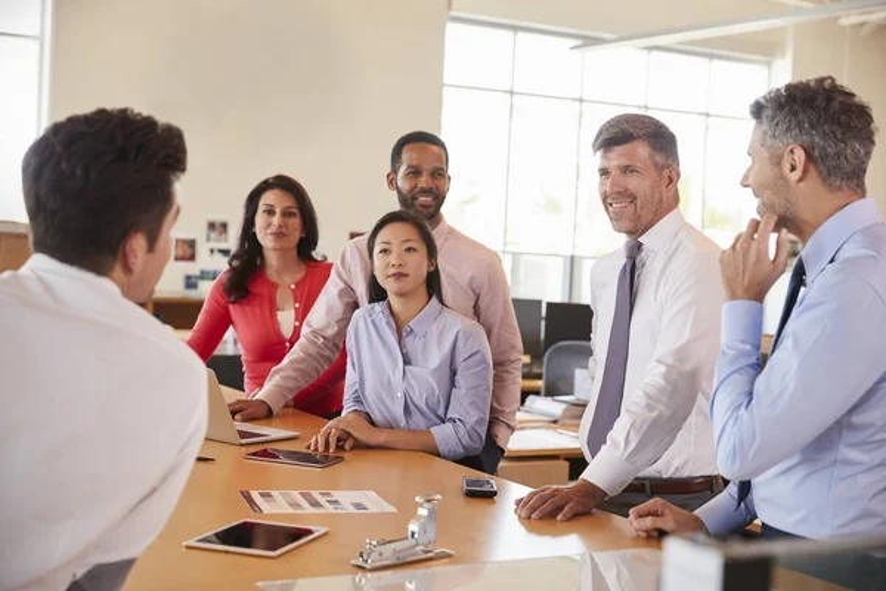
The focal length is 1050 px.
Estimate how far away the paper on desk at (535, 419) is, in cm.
574.2
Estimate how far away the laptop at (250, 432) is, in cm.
321.5
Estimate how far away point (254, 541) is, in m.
2.10
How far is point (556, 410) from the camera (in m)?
5.82
